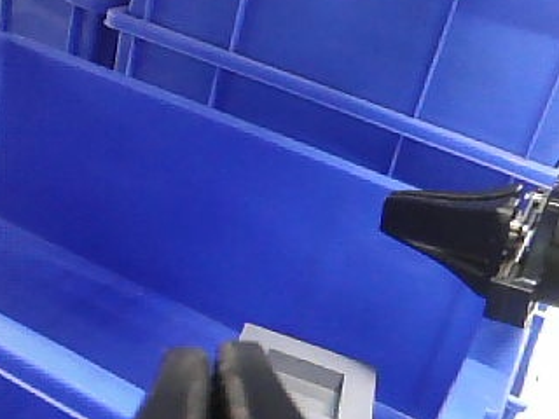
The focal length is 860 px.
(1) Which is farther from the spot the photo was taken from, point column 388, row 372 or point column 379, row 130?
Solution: Point column 379, row 130 is deeper.
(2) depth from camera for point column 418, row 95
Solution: That's 76.0 cm.
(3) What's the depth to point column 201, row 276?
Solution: Looks like 70.1 cm.
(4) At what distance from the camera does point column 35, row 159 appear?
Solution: Depth: 73.6 cm.
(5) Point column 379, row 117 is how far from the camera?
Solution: 76.8 cm, roughly.
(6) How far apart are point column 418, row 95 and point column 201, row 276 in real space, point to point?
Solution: ~24.6 cm
